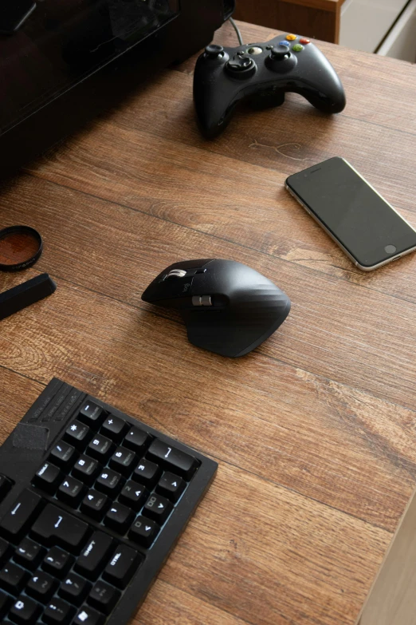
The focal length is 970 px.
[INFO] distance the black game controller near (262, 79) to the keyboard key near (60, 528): 483mm
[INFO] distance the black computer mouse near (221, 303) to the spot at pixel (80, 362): 125mm
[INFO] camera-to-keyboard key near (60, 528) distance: 685mm
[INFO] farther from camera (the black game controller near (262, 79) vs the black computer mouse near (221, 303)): the black game controller
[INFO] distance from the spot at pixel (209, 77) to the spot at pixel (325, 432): 387mm
